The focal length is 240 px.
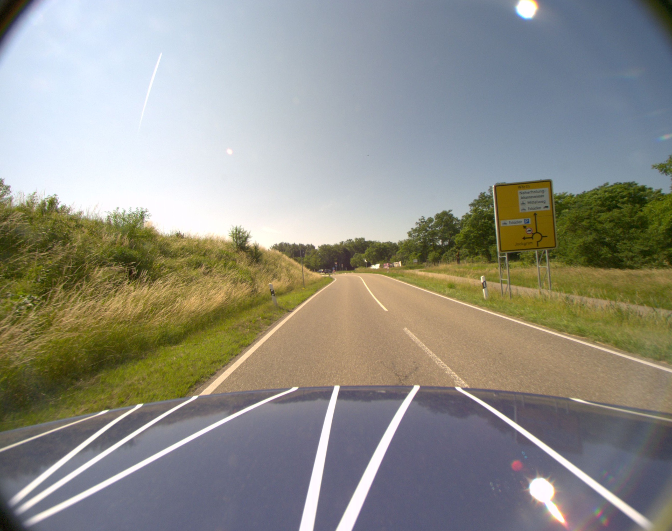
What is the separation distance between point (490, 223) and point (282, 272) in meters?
45.1

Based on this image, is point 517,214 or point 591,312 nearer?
point 591,312

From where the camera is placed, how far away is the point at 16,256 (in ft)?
20.8

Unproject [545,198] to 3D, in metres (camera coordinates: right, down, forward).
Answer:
(8.64, -2.86, 9.77)

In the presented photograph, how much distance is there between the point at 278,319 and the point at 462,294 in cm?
833

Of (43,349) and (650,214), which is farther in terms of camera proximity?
(650,214)

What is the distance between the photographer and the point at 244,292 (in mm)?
10560

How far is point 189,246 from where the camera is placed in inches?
532

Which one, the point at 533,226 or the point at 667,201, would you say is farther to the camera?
the point at 667,201

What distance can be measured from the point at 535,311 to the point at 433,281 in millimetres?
10992

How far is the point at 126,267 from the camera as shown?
815cm

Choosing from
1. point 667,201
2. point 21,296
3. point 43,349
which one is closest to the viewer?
point 43,349

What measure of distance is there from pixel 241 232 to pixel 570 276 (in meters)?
26.3

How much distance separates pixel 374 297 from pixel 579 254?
22.7 m

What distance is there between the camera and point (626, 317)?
591cm

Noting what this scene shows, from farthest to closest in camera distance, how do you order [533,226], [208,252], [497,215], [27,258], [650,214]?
1. [650,214]
2. [208,252]
3. [497,215]
4. [533,226]
5. [27,258]

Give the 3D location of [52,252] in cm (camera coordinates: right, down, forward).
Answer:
(-787, -42, 652)

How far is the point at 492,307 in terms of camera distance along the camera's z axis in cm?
808

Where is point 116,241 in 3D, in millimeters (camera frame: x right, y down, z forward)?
(-8098, -962, 8665)

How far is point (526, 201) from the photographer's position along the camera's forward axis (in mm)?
9815

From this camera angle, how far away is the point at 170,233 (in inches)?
617

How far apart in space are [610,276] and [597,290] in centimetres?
158

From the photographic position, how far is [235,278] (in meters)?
12.2
